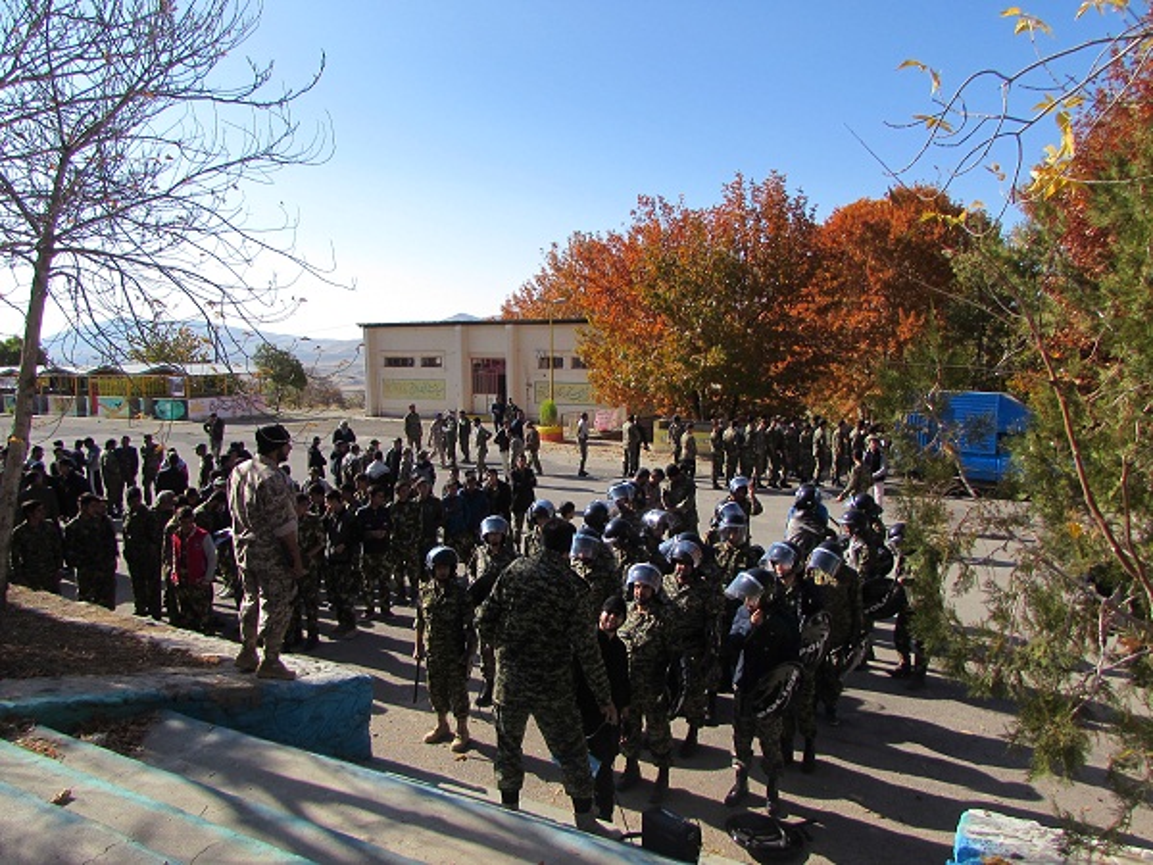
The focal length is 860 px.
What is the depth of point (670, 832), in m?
4.414
